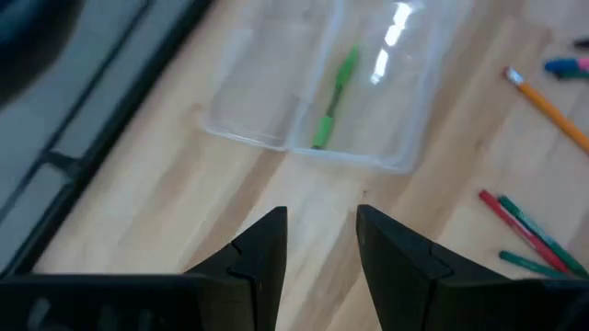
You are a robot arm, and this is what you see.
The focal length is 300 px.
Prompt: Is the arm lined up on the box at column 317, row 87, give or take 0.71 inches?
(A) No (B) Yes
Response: A

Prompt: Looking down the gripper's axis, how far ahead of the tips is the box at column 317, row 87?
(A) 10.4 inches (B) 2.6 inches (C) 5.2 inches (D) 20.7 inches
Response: A

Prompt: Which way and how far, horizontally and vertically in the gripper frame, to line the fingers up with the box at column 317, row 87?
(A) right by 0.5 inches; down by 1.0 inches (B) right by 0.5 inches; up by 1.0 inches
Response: B

